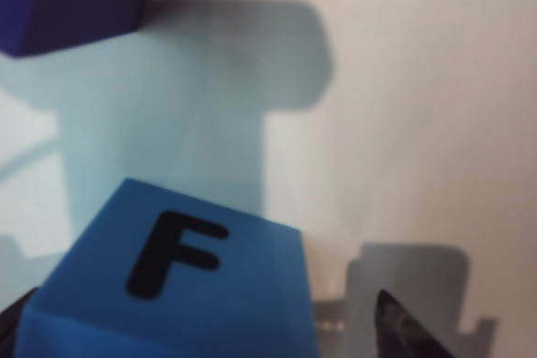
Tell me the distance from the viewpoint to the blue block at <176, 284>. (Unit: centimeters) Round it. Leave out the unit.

8

